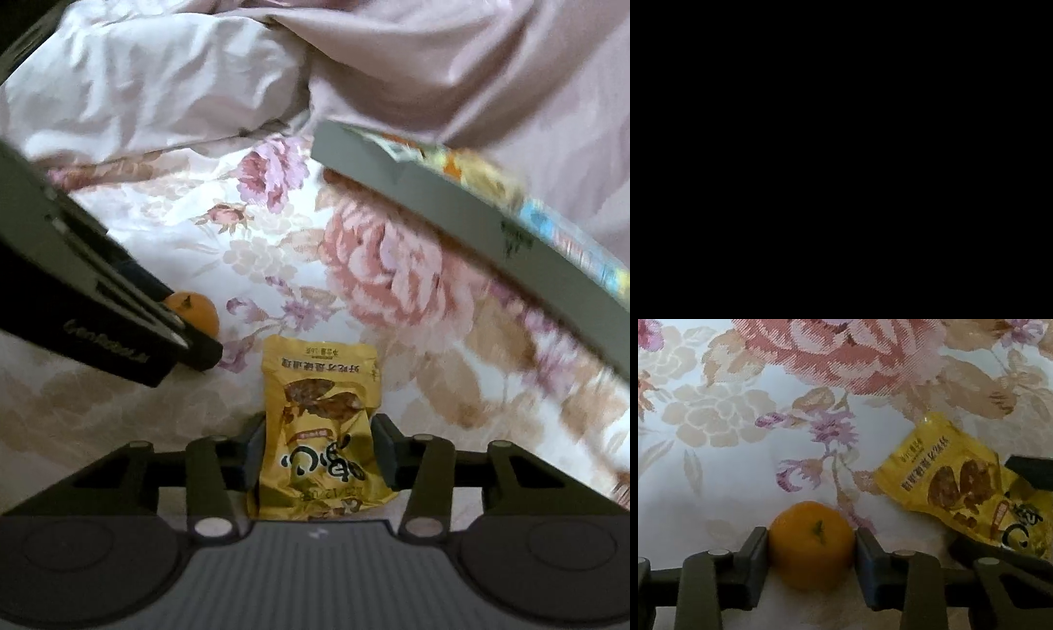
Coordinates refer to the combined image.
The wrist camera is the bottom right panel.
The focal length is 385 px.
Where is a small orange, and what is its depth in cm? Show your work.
Position in the image: (812, 549)
Edge pixels: (811, 500), (811, 591)
Size in the image = 591 - 500 = 91 px
True size ≈ 3.4 cm
Depth = focal length × true size / size in the image = 385 × 3.4 / 91 = 14.4 cm
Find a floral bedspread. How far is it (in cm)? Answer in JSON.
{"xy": [654, 420], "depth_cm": 20.8}
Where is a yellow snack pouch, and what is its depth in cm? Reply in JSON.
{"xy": [962, 487], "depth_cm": 17.7}
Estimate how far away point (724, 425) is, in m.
0.211
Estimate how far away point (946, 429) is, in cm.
19.6
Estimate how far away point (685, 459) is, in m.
0.194
